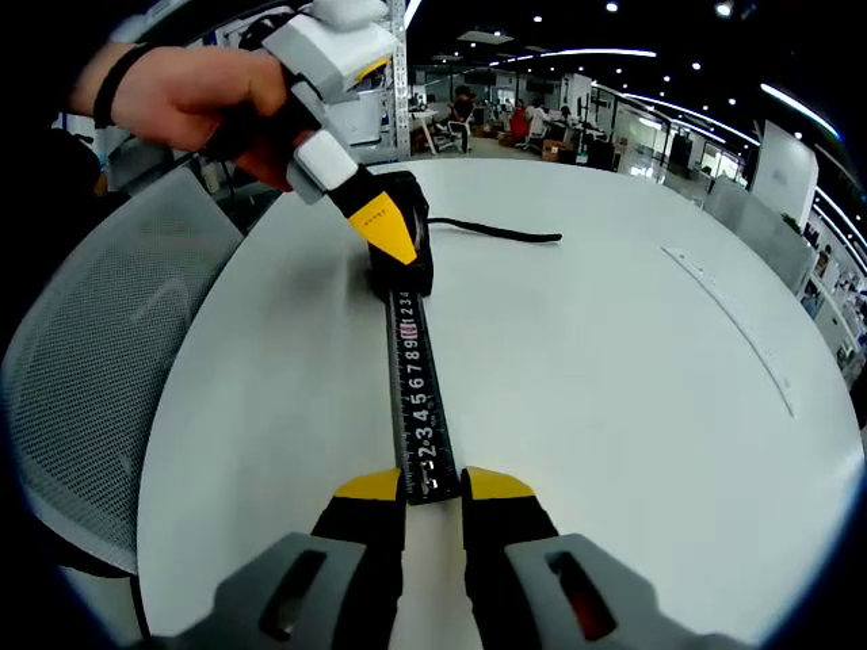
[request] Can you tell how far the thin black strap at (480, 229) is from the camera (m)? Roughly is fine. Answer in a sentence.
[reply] From the lens, the thin black strap at (480, 229) is about 0.29 meters away.
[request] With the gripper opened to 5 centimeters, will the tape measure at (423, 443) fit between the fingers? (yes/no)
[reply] Yes
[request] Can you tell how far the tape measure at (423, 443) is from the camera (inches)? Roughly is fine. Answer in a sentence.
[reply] Seen from the camera, the tape measure at (423, 443) lies at a depth of 5 inches.
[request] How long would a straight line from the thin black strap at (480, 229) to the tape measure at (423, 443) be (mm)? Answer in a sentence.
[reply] Going straight from the thin black strap at (480, 229) to the tape measure at (423, 443) covers 239 millimeters.
